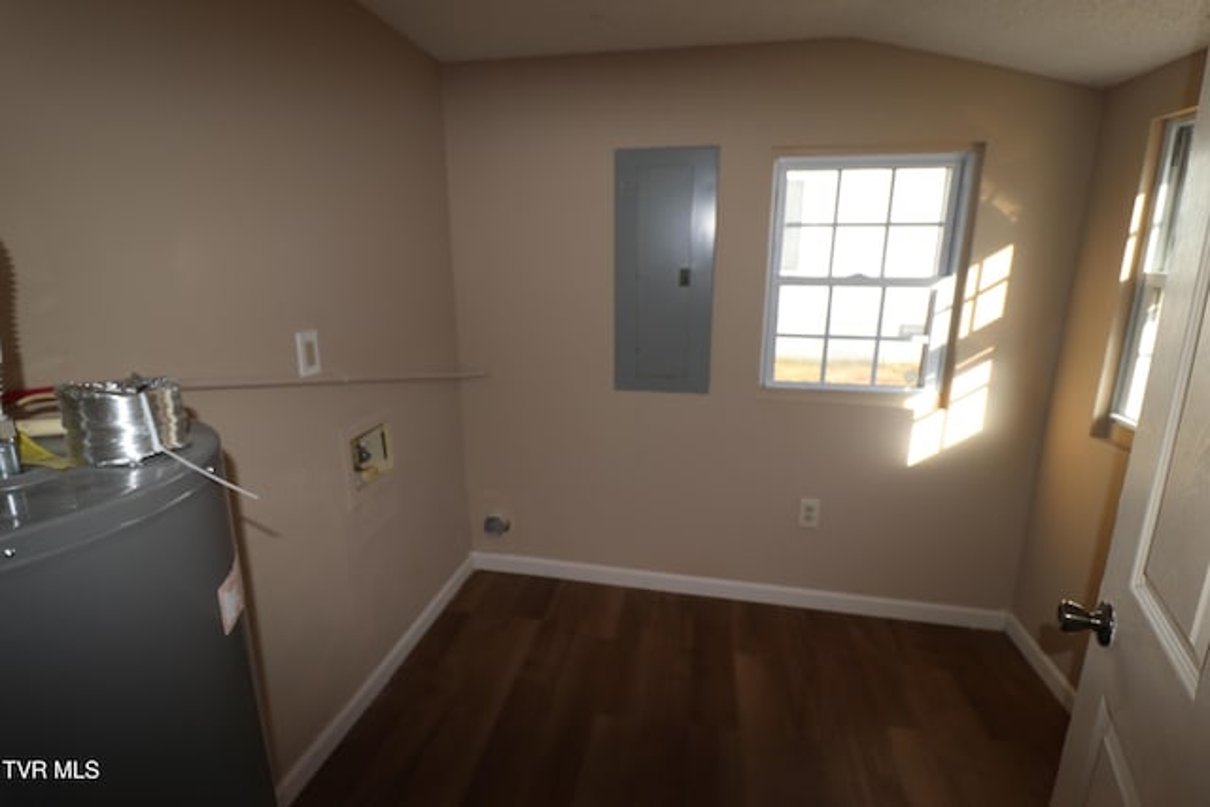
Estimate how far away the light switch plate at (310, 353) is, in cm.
155.1
